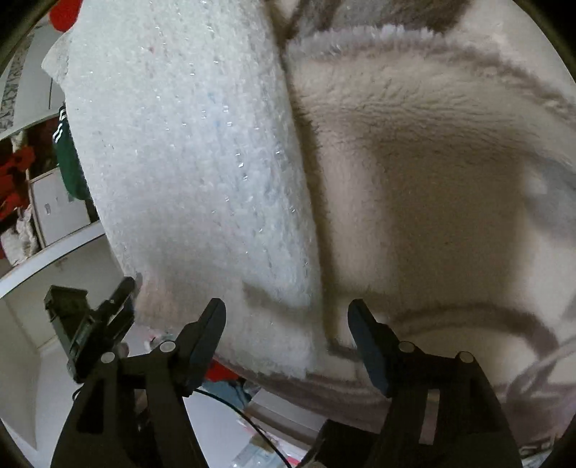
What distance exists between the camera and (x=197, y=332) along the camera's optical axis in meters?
0.085

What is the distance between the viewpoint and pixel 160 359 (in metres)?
0.066

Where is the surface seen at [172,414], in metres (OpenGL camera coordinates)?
(-0.031, -0.046, -0.043)

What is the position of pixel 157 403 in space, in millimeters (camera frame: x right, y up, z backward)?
(-37, -46, -46)

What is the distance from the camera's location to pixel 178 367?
66mm

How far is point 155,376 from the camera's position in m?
0.057

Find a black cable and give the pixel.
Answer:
(251,422)

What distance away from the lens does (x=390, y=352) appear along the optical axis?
0.068 meters

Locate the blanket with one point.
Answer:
(431,162)

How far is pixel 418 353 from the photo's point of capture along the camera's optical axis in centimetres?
6.5

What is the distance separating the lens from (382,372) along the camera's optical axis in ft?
0.210

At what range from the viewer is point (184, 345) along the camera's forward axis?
3.02 inches
